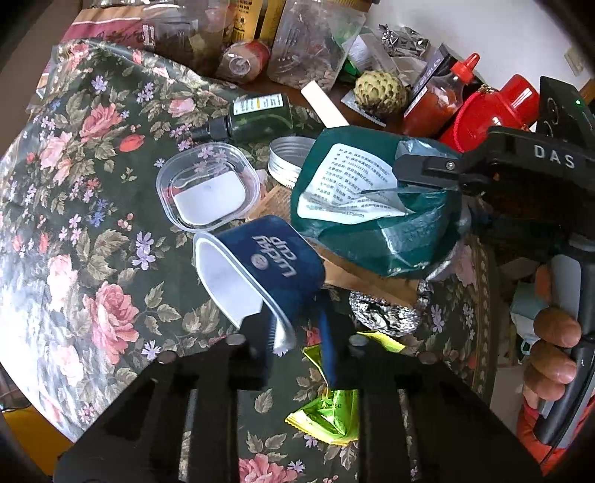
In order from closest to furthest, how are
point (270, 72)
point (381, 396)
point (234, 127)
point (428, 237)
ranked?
point (381, 396) < point (428, 237) < point (234, 127) < point (270, 72)

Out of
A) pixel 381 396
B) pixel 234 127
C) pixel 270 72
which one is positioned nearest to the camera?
pixel 381 396

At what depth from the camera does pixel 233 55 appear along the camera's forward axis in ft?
0.640

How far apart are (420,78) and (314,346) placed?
0.397 meters

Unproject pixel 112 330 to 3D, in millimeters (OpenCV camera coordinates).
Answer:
(-128, 63, 110)

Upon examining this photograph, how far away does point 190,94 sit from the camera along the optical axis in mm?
203

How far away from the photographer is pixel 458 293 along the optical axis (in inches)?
7.76

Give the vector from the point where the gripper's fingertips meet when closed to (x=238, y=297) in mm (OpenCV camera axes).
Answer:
(-37, 2, 6)

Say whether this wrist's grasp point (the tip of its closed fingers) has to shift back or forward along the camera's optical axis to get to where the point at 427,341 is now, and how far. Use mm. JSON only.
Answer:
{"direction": "forward", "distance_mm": 37}

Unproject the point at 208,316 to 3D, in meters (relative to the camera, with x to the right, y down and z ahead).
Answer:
(-0.058, 0.050, 0.135)

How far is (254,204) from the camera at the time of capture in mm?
172

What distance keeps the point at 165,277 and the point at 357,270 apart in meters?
0.125

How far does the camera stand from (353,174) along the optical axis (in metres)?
0.123

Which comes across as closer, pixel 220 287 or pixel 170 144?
pixel 220 287

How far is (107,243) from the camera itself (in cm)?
12.9

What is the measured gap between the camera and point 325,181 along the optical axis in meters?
0.127

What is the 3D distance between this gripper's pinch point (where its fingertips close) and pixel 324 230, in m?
0.044

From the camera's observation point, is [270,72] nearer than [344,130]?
No

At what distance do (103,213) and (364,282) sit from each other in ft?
0.664

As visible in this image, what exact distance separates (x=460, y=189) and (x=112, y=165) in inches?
10.29

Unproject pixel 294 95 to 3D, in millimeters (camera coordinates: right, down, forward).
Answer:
(-4, -180, 246)

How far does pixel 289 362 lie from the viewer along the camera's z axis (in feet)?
0.449

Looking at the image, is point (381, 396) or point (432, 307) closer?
point (381, 396)

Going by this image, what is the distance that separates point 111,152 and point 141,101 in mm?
79

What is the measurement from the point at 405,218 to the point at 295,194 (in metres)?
0.062

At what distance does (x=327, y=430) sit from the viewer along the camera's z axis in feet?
0.355

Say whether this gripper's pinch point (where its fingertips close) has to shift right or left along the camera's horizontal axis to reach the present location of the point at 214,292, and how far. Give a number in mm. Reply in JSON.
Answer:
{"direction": "left", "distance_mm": 52}
